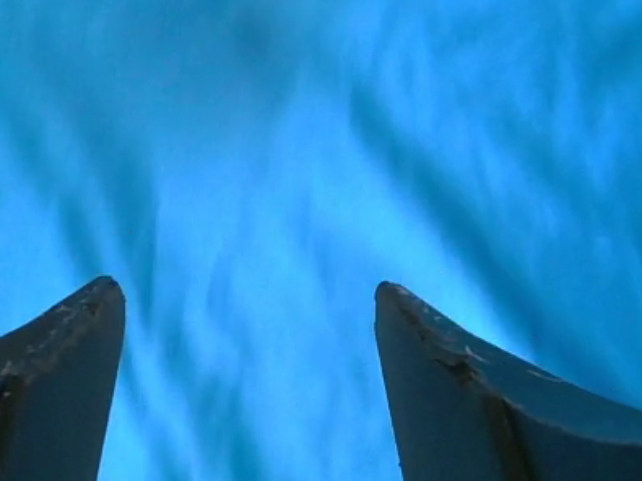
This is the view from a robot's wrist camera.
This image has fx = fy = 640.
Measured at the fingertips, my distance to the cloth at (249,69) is 3.6 in.
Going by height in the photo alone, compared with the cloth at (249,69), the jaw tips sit lower.
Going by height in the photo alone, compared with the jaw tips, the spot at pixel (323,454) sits lower.
